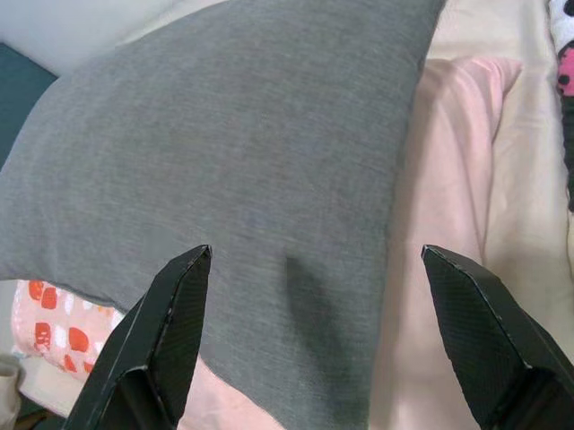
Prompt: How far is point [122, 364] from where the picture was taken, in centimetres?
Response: 6.7 centimetres

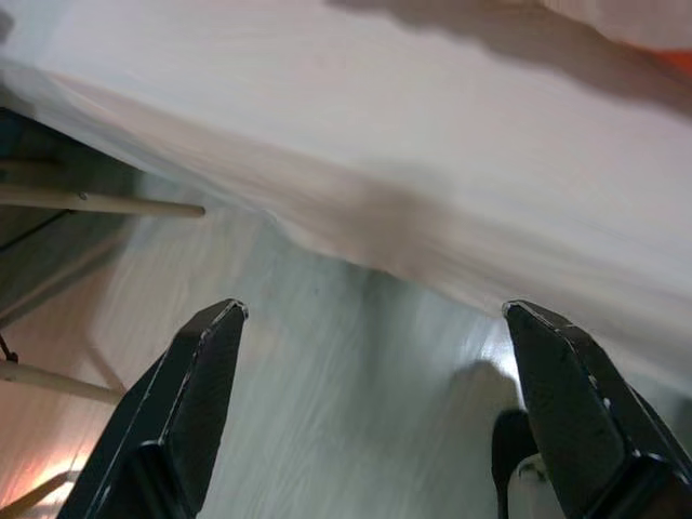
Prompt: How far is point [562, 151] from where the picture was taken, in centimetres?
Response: 20.8 centimetres

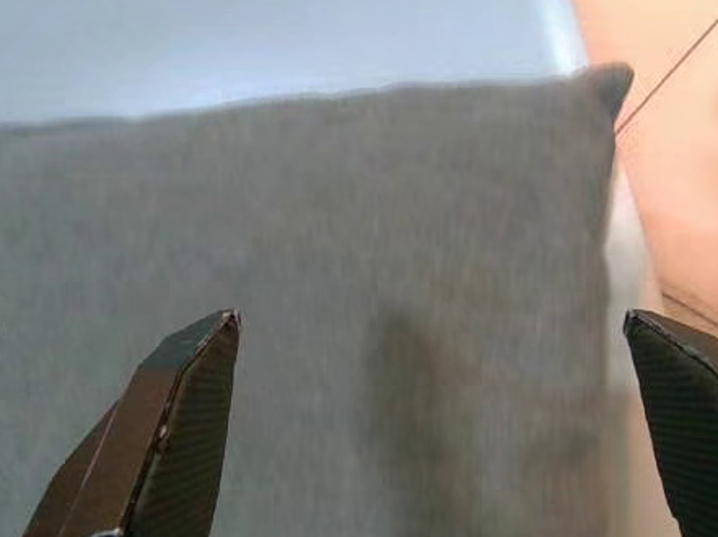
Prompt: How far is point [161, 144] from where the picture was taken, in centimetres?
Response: 26.6 centimetres

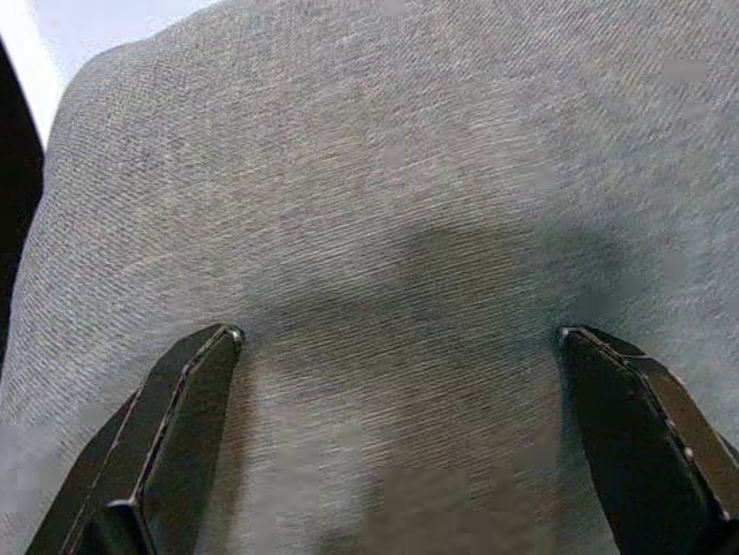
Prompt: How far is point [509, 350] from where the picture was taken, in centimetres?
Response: 10.4 centimetres

